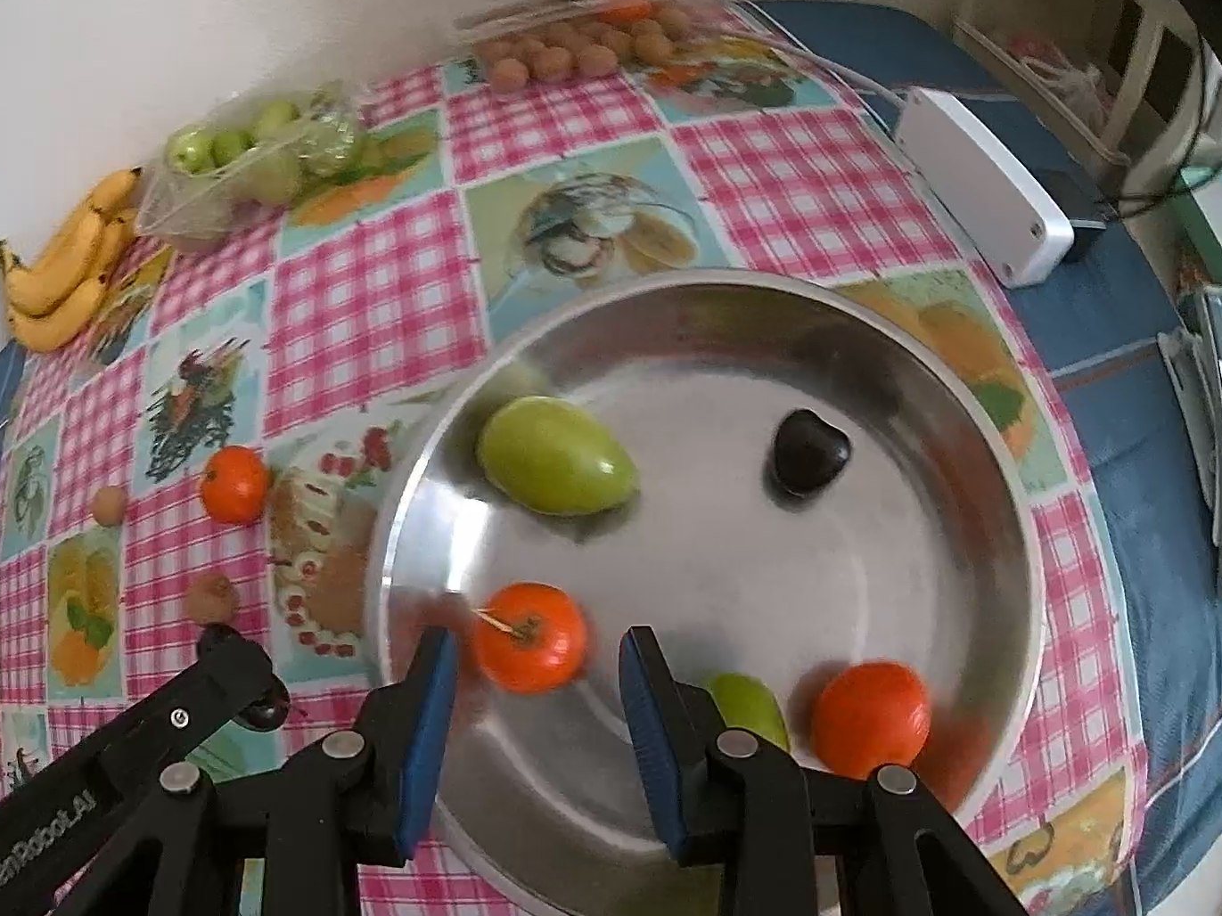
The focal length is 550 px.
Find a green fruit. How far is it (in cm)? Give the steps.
Position in the image: (546, 454)
Opposite edges: (496, 412), (612, 507)
Apparent size = sqrt((612 - 496)^2 + (507 - 412)^2) = 150 px
True size ≈ 5.2 cm
Depth = focal length * true size / apparent size = 550 * 5.2 / 150 = 19.1 cm
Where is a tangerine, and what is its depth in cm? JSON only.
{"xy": [873, 712], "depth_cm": 13.6}
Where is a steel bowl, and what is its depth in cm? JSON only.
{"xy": [914, 559], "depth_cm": 16.8}
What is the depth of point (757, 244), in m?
0.222
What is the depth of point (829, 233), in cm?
21.4
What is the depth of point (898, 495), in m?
0.175
